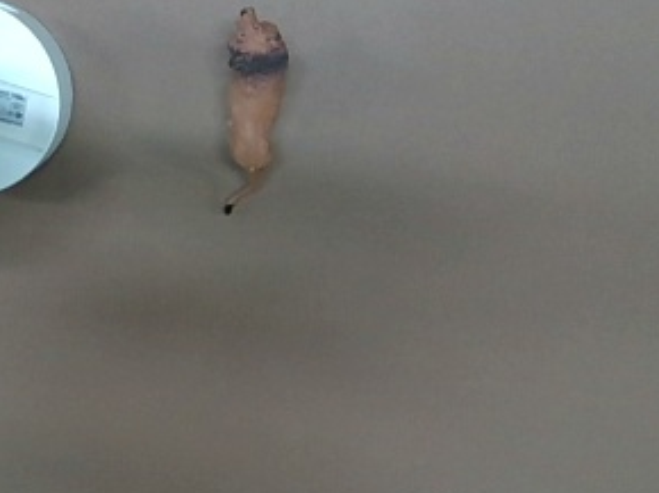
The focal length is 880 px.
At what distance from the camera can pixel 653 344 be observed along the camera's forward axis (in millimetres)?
606

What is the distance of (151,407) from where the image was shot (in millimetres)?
593

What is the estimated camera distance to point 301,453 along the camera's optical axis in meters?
0.61

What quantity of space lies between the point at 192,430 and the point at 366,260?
0.548 ft

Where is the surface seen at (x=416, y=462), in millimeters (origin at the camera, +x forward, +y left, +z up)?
(619, -57, -146)

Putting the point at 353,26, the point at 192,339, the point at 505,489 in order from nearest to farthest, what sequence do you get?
the point at 353,26 → the point at 192,339 → the point at 505,489

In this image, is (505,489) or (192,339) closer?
(192,339)

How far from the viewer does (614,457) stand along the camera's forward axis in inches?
24.76

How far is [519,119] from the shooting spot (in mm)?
555

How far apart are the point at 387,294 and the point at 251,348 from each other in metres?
0.10

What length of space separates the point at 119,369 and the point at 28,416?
0.07 m

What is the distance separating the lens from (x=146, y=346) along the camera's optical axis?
58.0 cm

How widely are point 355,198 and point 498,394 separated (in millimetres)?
166

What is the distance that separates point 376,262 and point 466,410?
0.12 meters

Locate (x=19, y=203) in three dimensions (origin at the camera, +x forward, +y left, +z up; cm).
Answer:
(54.5, 19.9, 2.7)

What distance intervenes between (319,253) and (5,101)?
0.22 metres

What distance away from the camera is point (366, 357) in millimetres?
594

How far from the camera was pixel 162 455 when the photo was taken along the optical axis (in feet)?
1.98

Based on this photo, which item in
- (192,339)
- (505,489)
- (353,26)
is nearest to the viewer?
(353,26)

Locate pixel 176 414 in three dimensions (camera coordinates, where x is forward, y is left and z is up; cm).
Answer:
(59.6, 10.5, -11.3)

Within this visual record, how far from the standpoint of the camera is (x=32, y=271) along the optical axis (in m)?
0.56

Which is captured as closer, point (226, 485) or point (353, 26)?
point (353, 26)

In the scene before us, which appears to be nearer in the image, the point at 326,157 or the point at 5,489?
the point at 326,157
